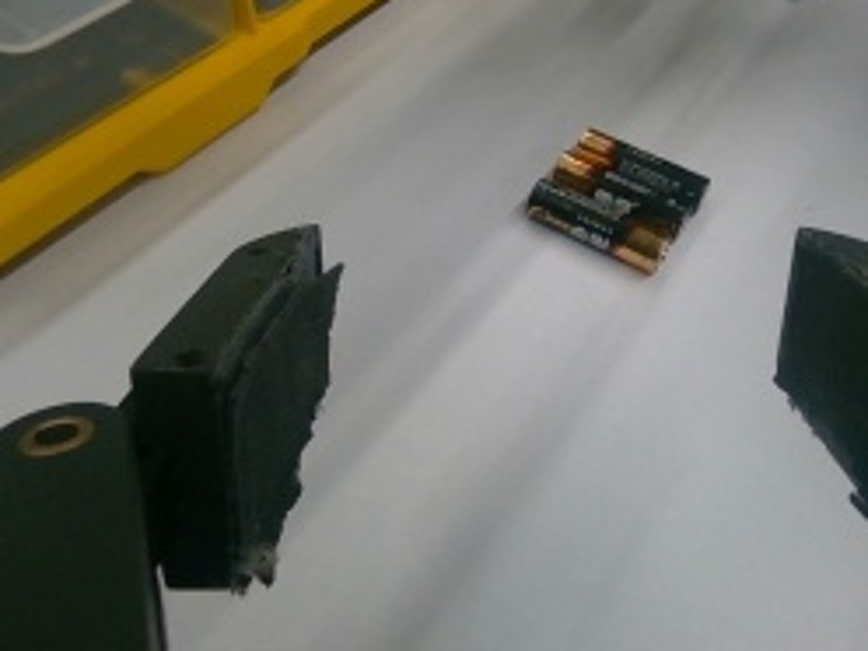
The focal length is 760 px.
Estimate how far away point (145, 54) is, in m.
0.261
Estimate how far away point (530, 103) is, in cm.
31.5
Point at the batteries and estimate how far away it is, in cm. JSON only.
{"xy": [621, 201], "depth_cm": 26.6}
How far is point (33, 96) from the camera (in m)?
0.232
